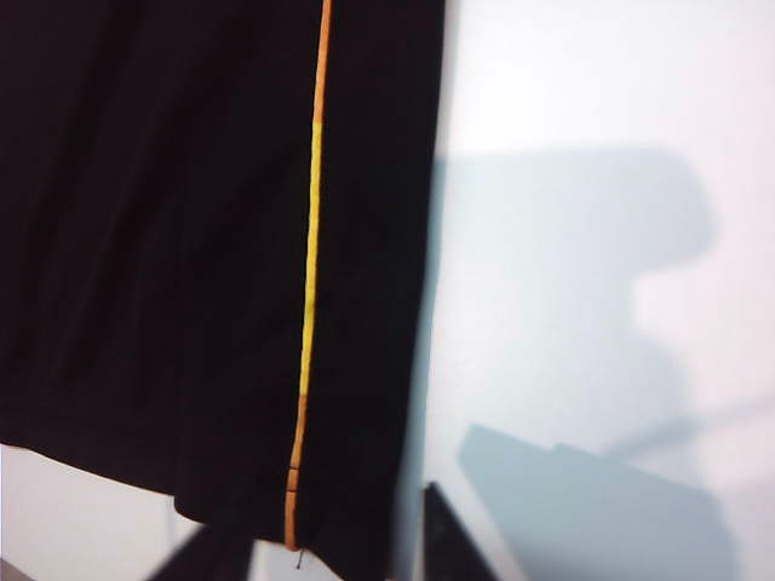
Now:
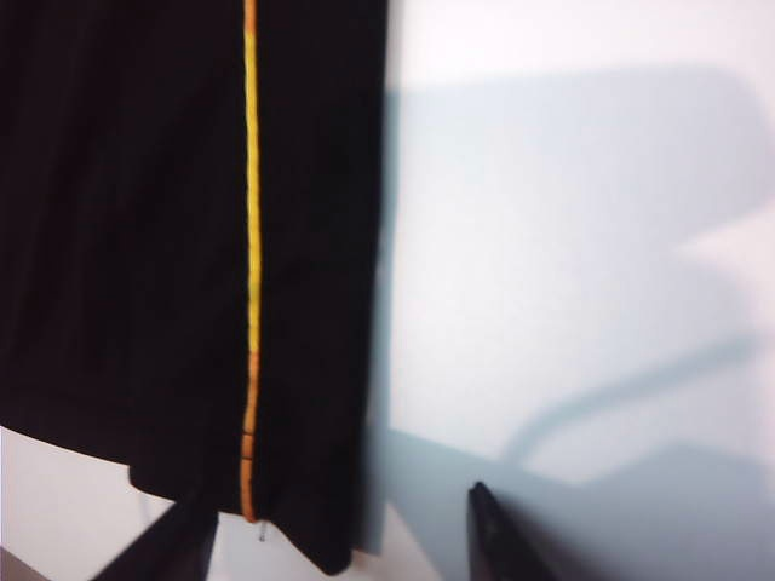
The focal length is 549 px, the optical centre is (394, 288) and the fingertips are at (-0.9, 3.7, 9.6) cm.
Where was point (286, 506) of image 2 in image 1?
[325, 536]
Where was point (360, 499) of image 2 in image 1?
[391, 531]
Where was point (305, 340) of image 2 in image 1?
[350, 386]
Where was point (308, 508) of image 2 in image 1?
[346, 536]
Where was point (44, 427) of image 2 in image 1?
[82, 457]
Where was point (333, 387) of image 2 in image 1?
[373, 429]
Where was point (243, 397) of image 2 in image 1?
[292, 435]
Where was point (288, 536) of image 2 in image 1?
[328, 564]
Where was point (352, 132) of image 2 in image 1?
[403, 198]
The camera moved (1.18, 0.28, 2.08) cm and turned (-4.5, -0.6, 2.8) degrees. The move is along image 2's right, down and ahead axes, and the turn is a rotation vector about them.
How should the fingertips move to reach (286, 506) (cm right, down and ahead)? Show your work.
In image 1: (325, 536)
Lens distortion: small
Corrected for the turn = (325, 536) rotated by (4.5, 0.6, -2.8) degrees = (344, 488)
Parallax in x = 344 - 286 = 58 px
Pixels from centre = 344 - 394 = -50 px
Depth = (focal length * move right - pixels from centre * move ahead) / parallax = (549 * 1.18 - (-50) * 2.08) / 58 = (647.82 - (-104)) / 58 = 751.82 / 58 = 13.0 cm
Right of the camera = (x - centre x) * depth / focal length = (286 - 394) * 13.0 / 549 = -2.6 cm
Down from the camera = (y - centre y) * depth / focal length = (506 - 288) * 13.0 / 549 = 5.2 cm
Offset = (right, down, depth) - fingertips = (-2.6, 5.2, 13.0) - (-0.9, 3.7, 9.6) = (-1.7, 1.5, 3.4) cm
Between the fingers? no
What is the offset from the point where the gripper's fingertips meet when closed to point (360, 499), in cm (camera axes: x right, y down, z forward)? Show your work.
In image 1: (391, 531)
Lens distortion: small
Corrected for the turn = (391, 531) rotated by (4.5, 0.6, -2.8) degrees = (407, 481)
Parallax in x = 407 - 360 = 47 px
Pixels from centre = 407 - 394 = 13 px
Depth = (focal length * move right - pixels from centre * move ahead) / parallax = (549 * 1.18 - 13 * 2.08) / 47 = (647.82 - 27.04) / 47 = 620.78 / 47 = 13.2 cm
Right of the camera = (x - centre x) * depth / focal length = (360 - 394) * 13.2 / 549 = -0.8 cm
Down from the camera = (y - centre y) * depth / focal length = (499 - 288) * 13.2 / 549 = 5.1 cm
Offset = (right, down, depth) - fingertips = (-0.8, 5.1, 13.2) - (-0.9, 3.7, 9.6) = (0.1, 1.4, 3.6) cm
Between the fingers? no
